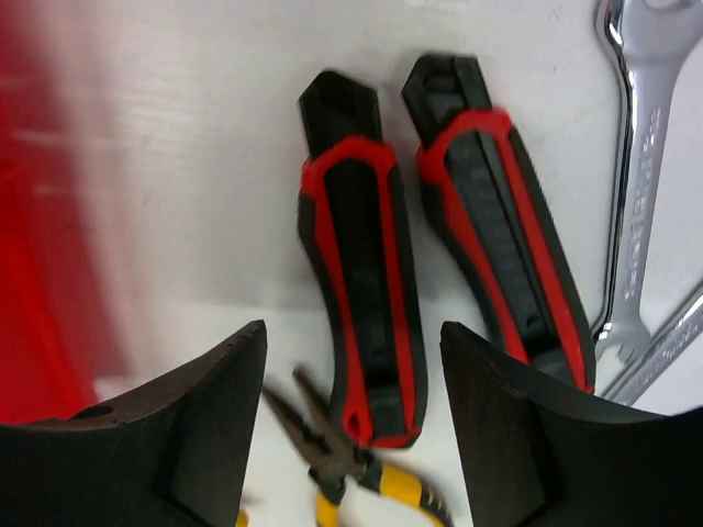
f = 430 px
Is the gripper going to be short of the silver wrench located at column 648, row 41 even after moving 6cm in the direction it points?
no
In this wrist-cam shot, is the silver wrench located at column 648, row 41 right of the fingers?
yes
